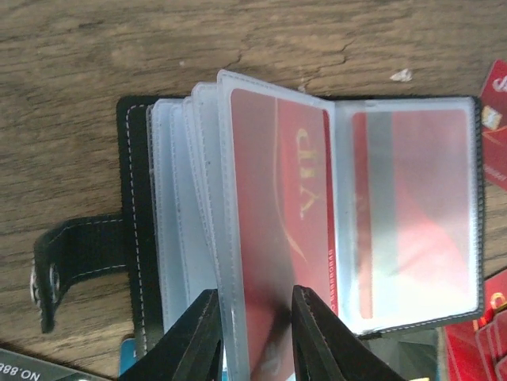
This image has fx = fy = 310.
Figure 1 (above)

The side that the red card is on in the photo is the right.
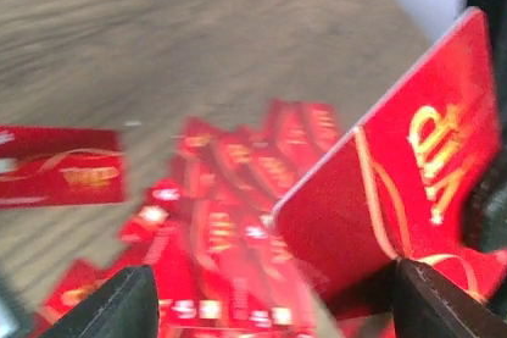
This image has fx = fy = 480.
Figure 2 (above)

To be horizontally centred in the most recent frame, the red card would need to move right.
